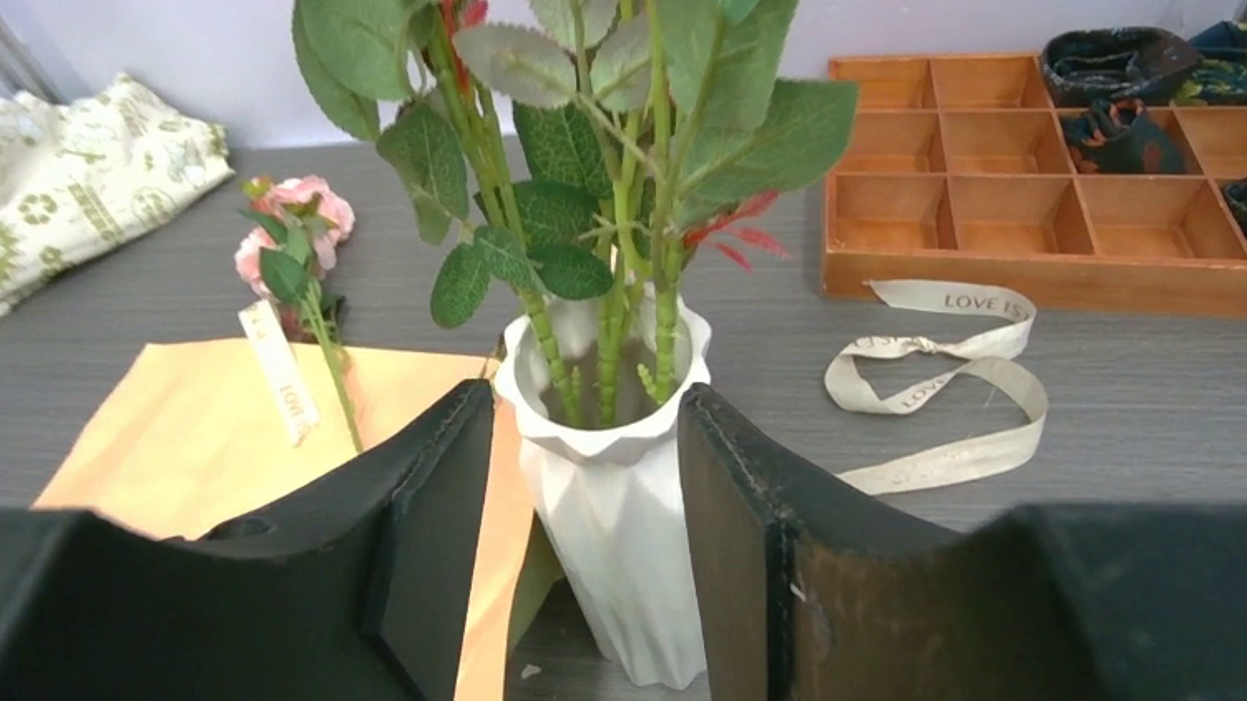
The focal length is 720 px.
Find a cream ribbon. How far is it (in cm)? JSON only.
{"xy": [987, 455], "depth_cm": 43.0}
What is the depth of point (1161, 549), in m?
0.033
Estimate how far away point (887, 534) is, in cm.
7.1
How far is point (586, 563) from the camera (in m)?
0.267
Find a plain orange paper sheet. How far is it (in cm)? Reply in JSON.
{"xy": [185, 459], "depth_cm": 52.6}
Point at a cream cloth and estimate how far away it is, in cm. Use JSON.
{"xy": [42, 181], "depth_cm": 68.5}
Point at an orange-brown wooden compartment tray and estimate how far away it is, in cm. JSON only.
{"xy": [962, 201], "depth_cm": 55.0}
